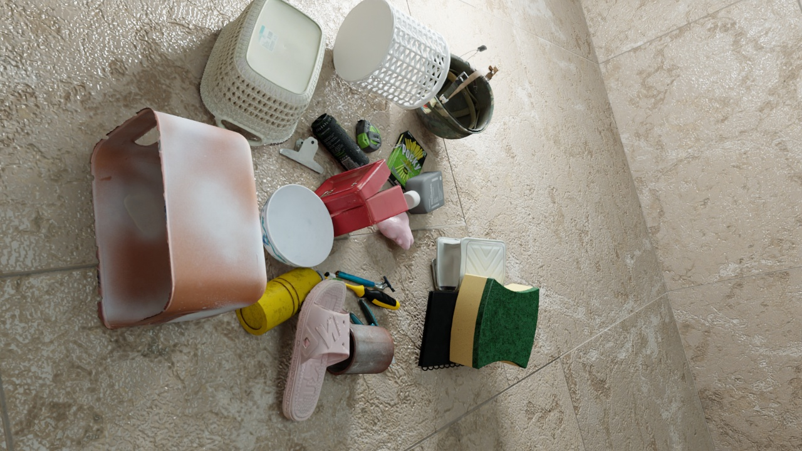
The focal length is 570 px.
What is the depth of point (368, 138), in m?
1.244
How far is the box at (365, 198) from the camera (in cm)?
107.4
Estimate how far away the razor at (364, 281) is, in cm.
114.1
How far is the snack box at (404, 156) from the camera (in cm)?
134.8
